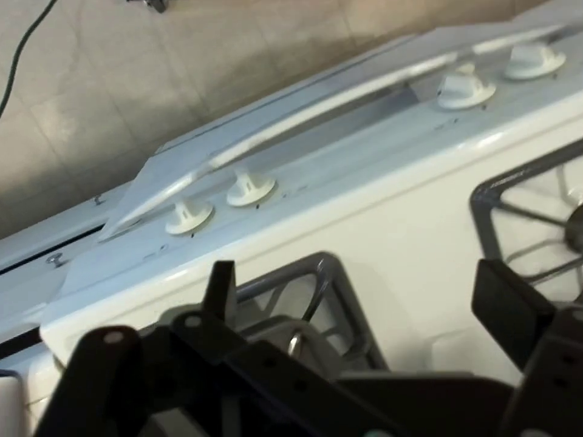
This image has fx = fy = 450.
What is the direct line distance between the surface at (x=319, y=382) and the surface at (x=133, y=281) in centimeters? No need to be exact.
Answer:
39
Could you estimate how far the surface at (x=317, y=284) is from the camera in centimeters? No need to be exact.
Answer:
45
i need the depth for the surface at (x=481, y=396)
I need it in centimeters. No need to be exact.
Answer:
9
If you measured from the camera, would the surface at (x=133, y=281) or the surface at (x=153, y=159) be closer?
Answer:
surface at (x=133, y=281)
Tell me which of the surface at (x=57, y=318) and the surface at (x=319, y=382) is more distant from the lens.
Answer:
surface at (x=57, y=318)
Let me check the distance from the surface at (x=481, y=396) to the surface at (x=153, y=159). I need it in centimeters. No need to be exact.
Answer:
97
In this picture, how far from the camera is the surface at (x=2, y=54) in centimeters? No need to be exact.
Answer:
116
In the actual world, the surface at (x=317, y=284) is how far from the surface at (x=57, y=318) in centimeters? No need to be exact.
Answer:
26
